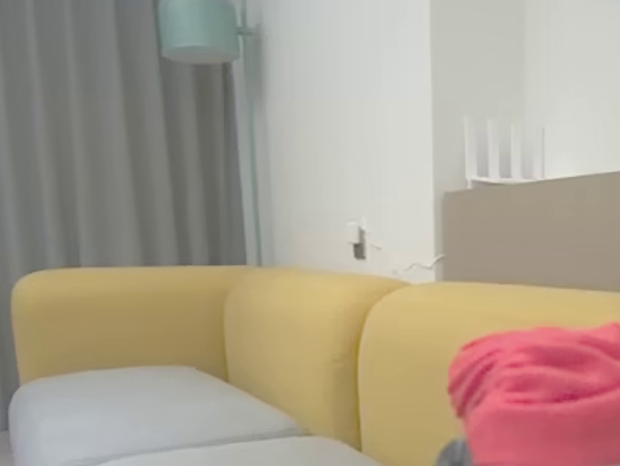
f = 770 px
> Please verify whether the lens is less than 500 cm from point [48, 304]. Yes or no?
Yes.
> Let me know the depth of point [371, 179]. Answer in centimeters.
Roughly 239.8 cm.
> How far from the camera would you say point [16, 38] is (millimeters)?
Roughly 3648 mm.
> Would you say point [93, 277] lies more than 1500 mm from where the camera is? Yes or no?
Yes.
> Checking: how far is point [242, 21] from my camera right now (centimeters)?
Roughly 371.8 cm.
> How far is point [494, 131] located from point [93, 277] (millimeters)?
Roughly 1563 mm.
